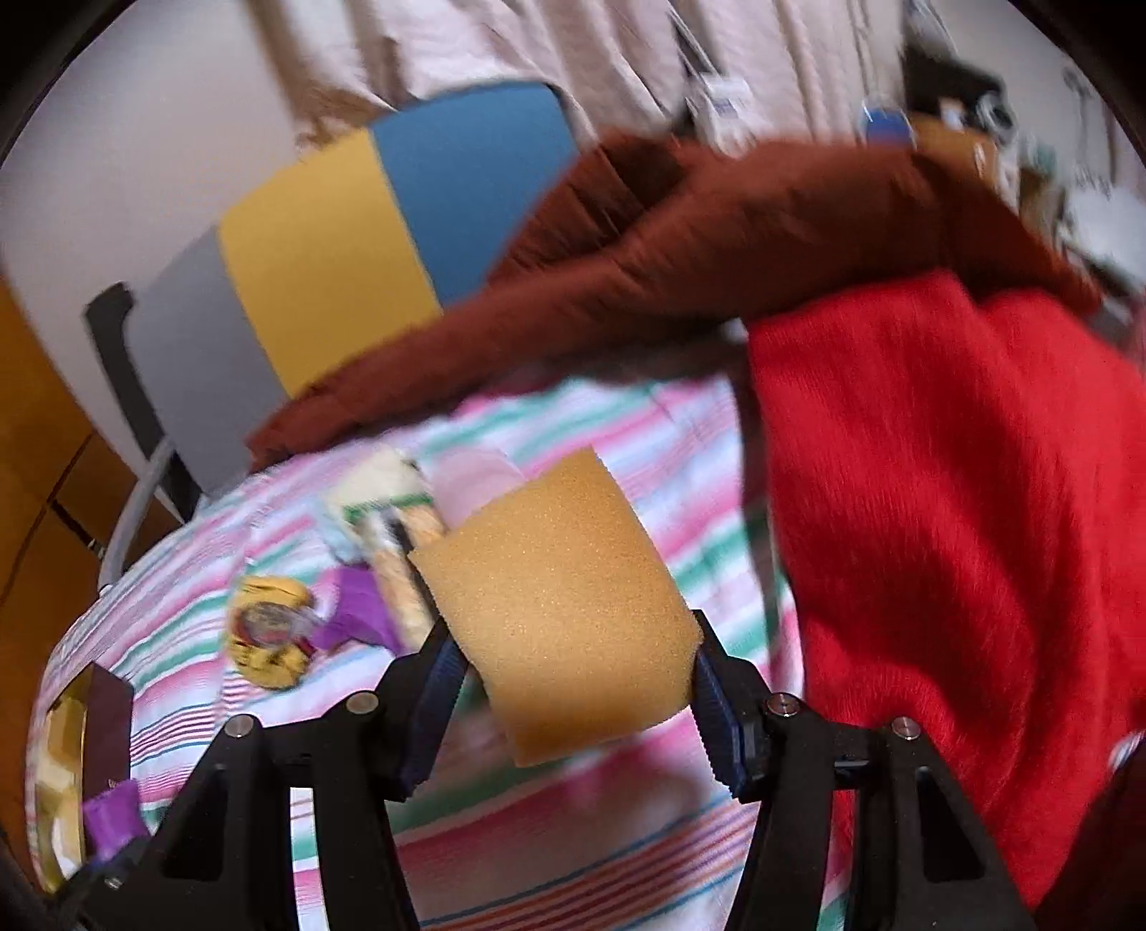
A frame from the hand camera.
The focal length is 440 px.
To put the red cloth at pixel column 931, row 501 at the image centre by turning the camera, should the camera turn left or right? right
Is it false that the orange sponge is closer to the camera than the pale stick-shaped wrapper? no
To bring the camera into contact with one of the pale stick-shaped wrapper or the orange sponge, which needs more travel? the pale stick-shaped wrapper
